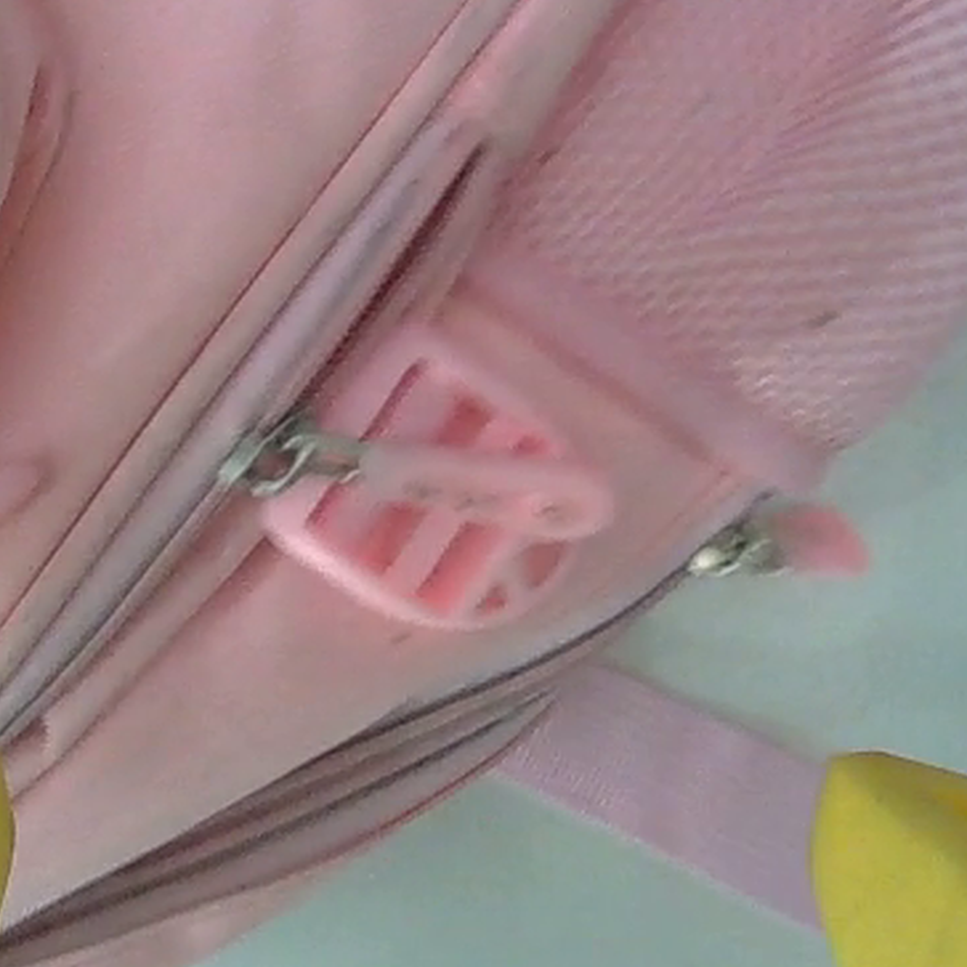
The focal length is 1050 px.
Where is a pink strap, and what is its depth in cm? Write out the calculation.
Position in the image: (668, 774)
Endpoints: (655, 849), (720, 718)
Size in the image = sqrt((720 - 655)^2 + (849 - 718)^2) = 146 px
True size: about 2.6 cm
Distance from the camera = focal length * true size / size in the image = 1050 * 2.6 / 146 = 18.7 cm
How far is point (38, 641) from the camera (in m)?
0.12
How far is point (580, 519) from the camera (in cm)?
13.1
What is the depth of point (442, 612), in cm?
13.0
